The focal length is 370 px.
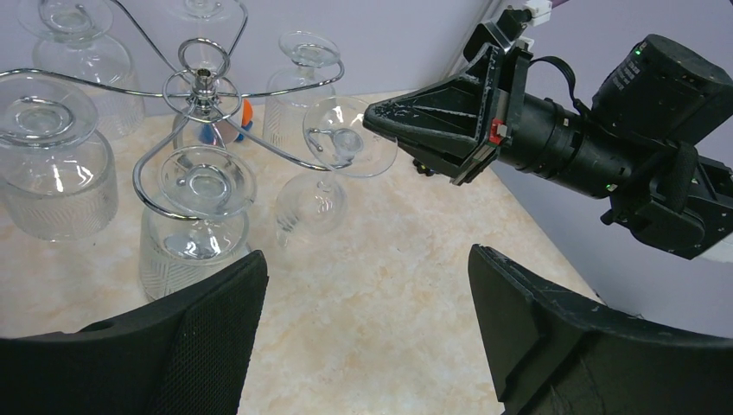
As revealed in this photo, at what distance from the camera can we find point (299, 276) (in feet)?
1.900

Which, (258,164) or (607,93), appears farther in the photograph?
(258,164)

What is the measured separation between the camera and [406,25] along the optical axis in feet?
2.665

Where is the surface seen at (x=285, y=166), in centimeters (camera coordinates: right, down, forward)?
(-16.2, -7.7, 69.8)

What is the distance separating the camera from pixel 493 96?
0.265 meters

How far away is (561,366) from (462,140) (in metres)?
0.197

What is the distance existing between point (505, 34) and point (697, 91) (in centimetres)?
15.0

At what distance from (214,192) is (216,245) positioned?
0.036 metres

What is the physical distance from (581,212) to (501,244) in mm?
221

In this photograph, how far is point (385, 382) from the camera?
531mm

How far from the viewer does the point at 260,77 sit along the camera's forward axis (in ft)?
2.361

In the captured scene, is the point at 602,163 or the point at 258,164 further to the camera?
the point at 258,164

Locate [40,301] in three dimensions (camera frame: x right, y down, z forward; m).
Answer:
(-0.398, 0.112, 0.442)

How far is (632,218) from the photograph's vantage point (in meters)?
0.288

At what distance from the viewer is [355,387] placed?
0.513 m

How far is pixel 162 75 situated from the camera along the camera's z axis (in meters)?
0.611

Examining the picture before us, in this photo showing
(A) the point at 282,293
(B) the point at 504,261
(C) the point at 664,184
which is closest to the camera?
(B) the point at 504,261

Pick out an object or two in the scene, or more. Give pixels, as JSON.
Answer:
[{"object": "wine glass rack", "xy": [200, 82]}]
